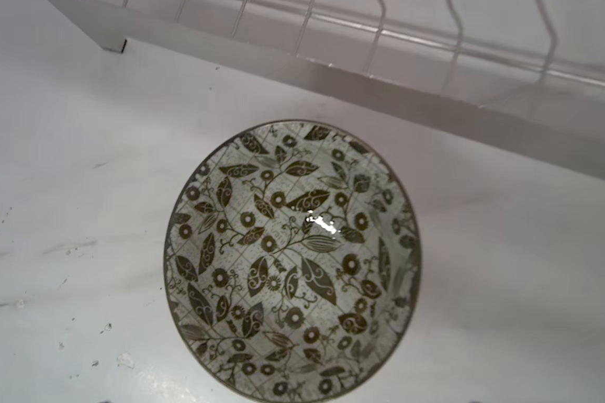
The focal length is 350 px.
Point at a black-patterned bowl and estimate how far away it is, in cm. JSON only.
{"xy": [290, 264], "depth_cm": 20.4}
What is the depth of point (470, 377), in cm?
18.5
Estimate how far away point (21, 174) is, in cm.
26.8
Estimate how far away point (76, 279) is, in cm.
24.6
